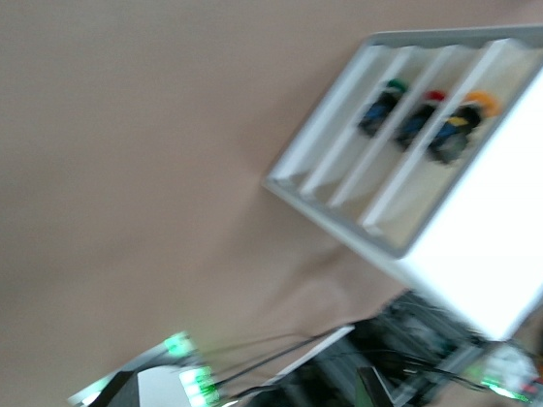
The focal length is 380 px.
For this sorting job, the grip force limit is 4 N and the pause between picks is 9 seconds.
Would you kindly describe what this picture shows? A blurry, tilted view shows a white divided container holding three small dark items with coloured tops, with dark machinery, cables and green lights along the bottom.
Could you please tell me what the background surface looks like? It is a plain, smooth surface in a brownish-beige colour.
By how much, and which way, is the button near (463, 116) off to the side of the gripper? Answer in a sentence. I'd say 217 mm to the right.
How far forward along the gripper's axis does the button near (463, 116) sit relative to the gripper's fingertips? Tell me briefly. Around 256 mm to go.
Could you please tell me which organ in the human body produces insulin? The pancreas
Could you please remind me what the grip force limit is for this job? 4 N
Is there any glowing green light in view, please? Yes, there is.
